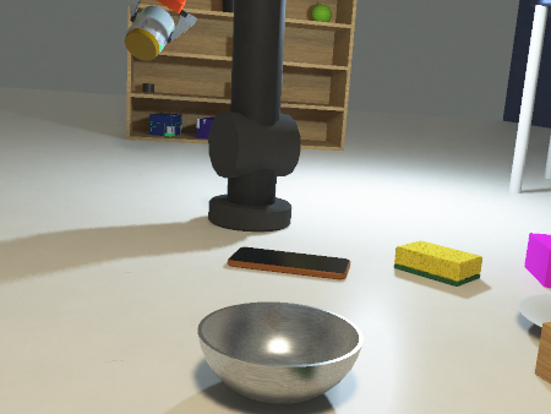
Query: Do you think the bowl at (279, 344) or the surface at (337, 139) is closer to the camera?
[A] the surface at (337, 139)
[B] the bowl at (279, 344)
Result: B
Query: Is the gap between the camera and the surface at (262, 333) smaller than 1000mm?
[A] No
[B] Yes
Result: B
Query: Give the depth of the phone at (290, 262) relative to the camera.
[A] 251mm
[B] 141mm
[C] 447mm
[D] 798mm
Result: D
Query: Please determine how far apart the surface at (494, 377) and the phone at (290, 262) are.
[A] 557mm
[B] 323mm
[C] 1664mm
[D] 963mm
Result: B
